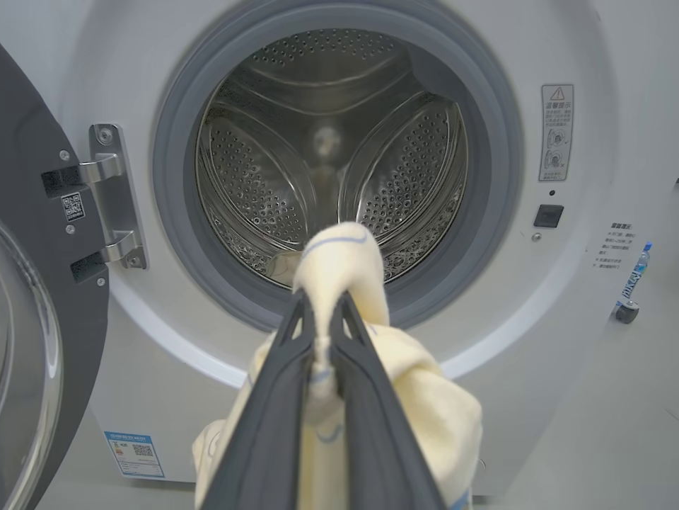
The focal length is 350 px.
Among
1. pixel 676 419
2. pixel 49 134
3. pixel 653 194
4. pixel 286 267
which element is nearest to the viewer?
pixel 49 134

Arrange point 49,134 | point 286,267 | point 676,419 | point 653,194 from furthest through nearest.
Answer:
1. point 676,419
2. point 286,267
3. point 653,194
4. point 49,134

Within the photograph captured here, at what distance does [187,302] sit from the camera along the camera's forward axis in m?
0.360

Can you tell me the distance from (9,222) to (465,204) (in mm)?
371

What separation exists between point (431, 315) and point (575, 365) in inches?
7.01

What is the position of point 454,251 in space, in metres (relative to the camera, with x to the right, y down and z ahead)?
(0.120, -0.004, 0.369)

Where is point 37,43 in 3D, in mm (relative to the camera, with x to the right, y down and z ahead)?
(-215, -150, 222)

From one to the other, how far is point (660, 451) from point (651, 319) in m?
0.508

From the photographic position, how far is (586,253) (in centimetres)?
33.5

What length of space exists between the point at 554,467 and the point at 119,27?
83.1cm

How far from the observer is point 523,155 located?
1.013ft

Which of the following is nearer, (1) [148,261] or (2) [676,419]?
(1) [148,261]

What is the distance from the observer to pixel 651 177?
0.991 ft

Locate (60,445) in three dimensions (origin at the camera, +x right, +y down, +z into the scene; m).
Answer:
(-0.231, 0.158, 0.271)

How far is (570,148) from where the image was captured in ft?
1.002

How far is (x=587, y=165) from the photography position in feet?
1.018

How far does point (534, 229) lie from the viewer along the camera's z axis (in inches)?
13.44

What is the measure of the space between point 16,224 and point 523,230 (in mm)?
407

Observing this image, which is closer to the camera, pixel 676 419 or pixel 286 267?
pixel 286 267

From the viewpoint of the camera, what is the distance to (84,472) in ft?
1.617

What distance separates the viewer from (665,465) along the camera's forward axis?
620mm

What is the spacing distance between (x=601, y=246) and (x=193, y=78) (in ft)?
1.278

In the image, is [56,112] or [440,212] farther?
[440,212]
